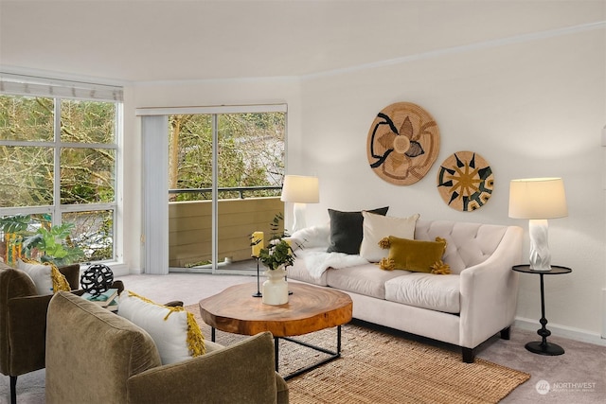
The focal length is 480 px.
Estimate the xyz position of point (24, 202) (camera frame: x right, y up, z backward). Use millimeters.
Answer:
(-3111, -11, -5398)

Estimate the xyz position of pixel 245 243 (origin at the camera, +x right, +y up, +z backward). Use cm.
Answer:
(-74, -54, -623)

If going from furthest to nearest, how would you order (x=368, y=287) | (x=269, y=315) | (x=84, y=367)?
(x=368, y=287)
(x=269, y=315)
(x=84, y=367)

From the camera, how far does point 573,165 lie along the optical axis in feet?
12.3

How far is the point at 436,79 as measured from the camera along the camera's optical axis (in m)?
4.57

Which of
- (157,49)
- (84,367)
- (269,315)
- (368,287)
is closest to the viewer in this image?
(84,367)

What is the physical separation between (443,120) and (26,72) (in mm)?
4431

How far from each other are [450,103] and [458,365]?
94.8 inches

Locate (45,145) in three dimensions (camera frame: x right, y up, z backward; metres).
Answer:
(-2.92, 0.64, -5.49)

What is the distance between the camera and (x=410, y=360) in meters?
3.25

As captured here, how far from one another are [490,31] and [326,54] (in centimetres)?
153

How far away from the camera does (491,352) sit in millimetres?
3436

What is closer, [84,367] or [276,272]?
[84,367]

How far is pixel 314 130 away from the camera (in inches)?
223

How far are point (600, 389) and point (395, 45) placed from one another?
121 inches

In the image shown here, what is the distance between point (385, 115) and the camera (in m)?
4.93

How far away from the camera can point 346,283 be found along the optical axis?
3988mm

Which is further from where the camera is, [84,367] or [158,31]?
[158,31]

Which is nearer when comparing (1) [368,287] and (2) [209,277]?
(1) [368,287]

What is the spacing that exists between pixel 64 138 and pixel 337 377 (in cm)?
442

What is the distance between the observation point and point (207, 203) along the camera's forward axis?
6.18 m

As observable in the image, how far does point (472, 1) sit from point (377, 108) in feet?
6.08

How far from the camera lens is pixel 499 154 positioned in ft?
13.6
